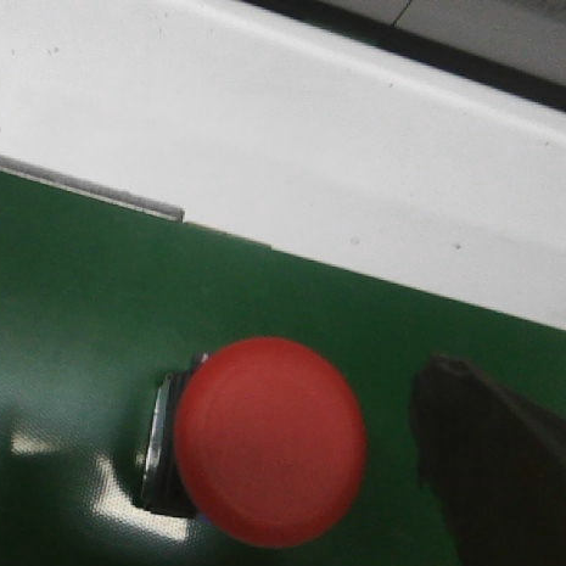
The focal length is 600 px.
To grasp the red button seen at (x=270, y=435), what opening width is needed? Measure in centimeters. Looks like 4cm.
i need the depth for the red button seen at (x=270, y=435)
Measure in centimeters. About 11cm from the camera.
